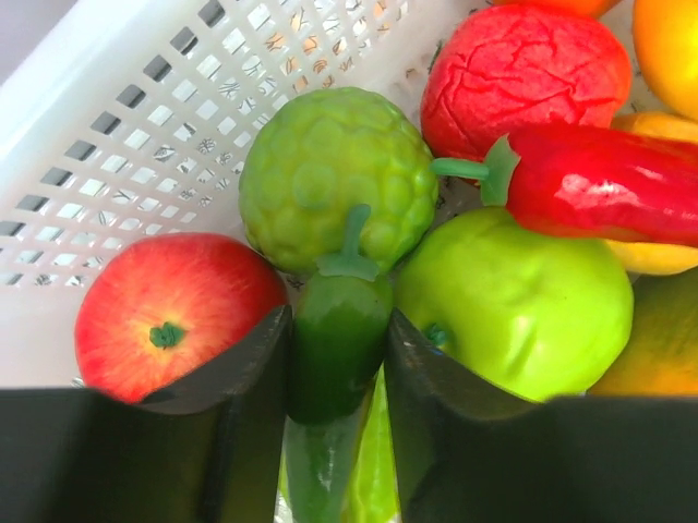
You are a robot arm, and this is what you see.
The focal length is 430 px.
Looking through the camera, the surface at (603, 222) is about 11.4 cm away.
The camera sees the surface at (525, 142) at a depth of 12.2 cm.
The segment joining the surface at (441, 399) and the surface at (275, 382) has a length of 4.9 cm.
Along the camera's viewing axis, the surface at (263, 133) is 14.2 cm out.
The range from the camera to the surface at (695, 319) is 14.7 cm.
